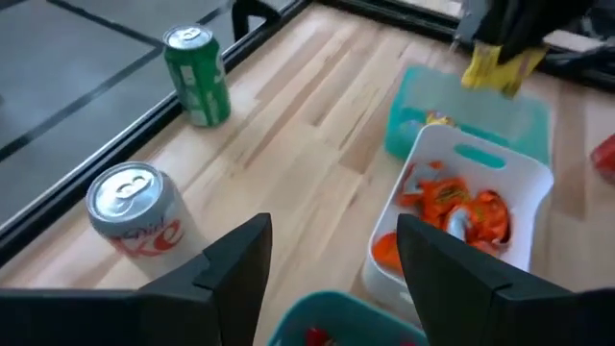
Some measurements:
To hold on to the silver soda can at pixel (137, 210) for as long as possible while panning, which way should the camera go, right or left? Left
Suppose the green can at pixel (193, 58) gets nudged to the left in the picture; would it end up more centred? No
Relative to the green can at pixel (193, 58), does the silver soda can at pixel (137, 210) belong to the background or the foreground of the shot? The foreground
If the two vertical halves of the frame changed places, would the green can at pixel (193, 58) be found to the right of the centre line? Yes
